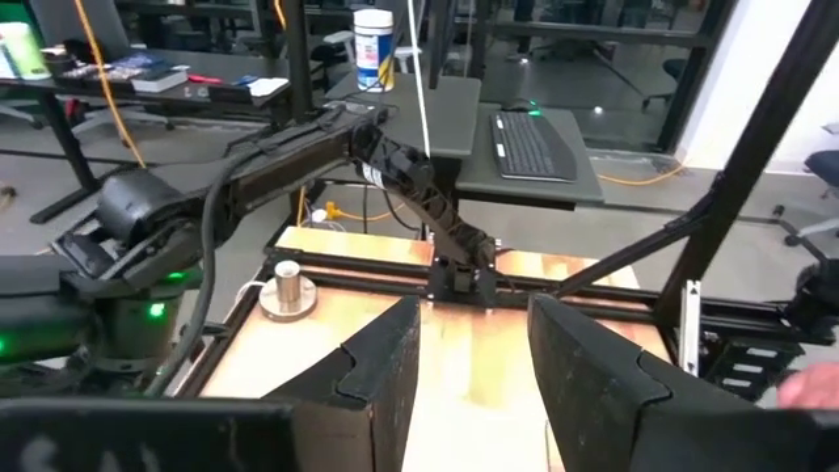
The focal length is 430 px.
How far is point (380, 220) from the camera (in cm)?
254.6
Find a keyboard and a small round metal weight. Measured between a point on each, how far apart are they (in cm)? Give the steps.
Keyboard: at (534, 156), depth: about 112.9 cm
Small round metal weight: at (290, 290), depth: about 73.1 cm
Offset in the image plane: about 60.8 cm
Depth offset = 112.9 - 73.1 = 39.8 cm
Straight-line distance = sqrt(offset in the image plane^2 + depth offset^2) = sqrt(60.8^2 + 39.8^2) = 72.7 cm
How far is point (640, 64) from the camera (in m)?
3.432
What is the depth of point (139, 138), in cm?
343.4
